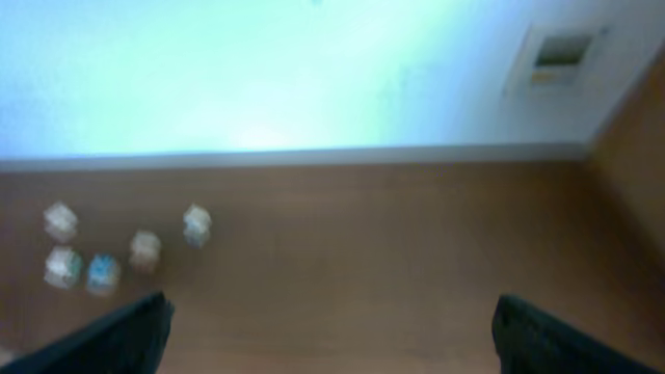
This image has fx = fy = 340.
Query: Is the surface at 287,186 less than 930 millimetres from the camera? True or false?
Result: True.
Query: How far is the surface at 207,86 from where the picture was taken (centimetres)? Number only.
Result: 59.5
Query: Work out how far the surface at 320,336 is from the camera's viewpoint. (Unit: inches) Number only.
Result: 19.3
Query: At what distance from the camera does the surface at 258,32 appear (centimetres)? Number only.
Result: 52.8
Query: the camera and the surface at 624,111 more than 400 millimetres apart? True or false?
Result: True.
